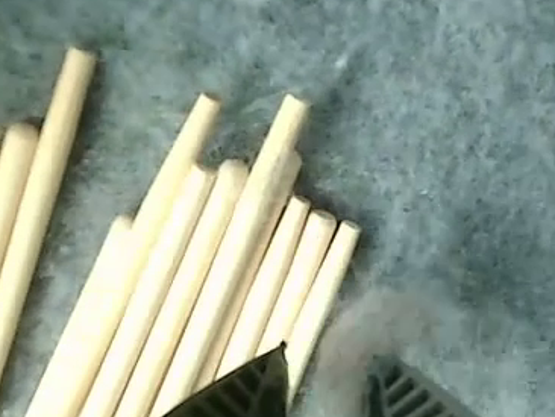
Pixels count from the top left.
Question: Depth check: which is nearer the camera, the surface at x=467, y=55 or the surface at x=43, y=269?
Answer: The surface at x=467, y=55

Question: So how far away from us is the surface at x=331, y=332 in this picture?
Answer: Roughly 14.2 cm

Question: What is the distance between the camera and the surface at x=72, y=156?
Answer: Roughly 13.2 cm

